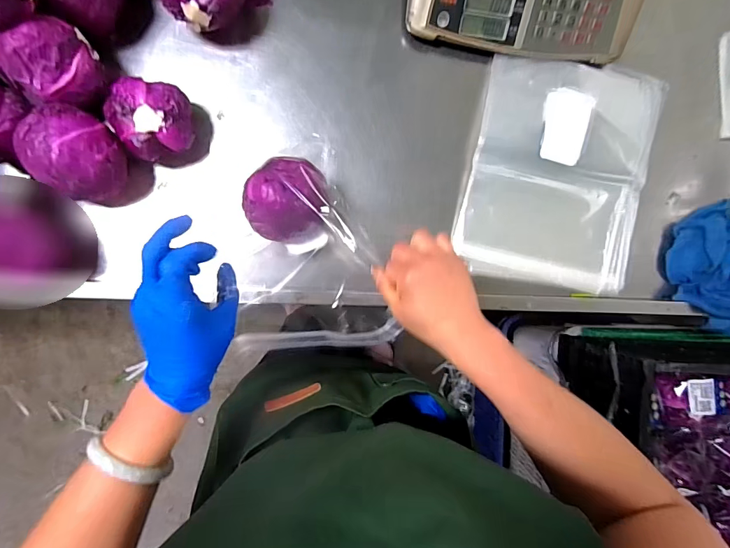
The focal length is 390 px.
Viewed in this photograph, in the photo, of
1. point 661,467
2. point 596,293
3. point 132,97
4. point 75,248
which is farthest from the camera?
point 661,467

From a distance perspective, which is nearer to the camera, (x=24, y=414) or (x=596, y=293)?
(x=596, y=293)

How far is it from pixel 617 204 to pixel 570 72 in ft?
0.713

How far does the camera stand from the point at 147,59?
1.852ft

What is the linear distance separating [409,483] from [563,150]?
1.786 feet

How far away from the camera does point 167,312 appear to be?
0.307 m

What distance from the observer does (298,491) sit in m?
0.251

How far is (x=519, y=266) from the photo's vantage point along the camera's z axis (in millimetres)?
618

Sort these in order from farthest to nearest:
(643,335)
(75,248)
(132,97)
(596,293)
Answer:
(643,335) → (596,293) → (75,248) → (132,97)

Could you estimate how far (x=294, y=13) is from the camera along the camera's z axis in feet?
1.918

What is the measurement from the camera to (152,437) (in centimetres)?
32.7

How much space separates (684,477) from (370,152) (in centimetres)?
77.1

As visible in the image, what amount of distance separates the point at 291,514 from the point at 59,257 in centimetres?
52.9

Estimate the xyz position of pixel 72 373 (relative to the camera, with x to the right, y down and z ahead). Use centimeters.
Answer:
(-96.0, 32.7, 128.7)

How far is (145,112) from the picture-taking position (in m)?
0.491

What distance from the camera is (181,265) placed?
0.984 ft

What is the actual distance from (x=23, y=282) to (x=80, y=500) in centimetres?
34.4

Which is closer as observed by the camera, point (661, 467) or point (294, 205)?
point (294, 205)

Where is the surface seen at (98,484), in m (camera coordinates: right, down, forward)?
(-0.214, 0.169, 0.316)

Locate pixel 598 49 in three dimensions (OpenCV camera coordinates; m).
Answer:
(0.352, -0.338, 0.592)

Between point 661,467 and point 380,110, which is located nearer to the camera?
point 380,110

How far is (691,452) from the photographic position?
67.2 cm

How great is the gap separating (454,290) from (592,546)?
8.53 inches
